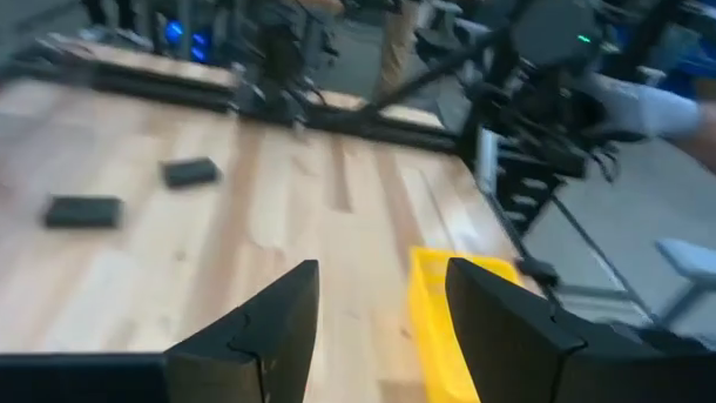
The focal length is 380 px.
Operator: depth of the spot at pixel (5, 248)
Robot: 332 millimeters, roughly.
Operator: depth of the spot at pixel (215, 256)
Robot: 387 millimeters, roughly.
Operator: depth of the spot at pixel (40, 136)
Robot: 464 millimeters, roughly.
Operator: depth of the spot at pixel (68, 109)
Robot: 526 millimeters, roughly.
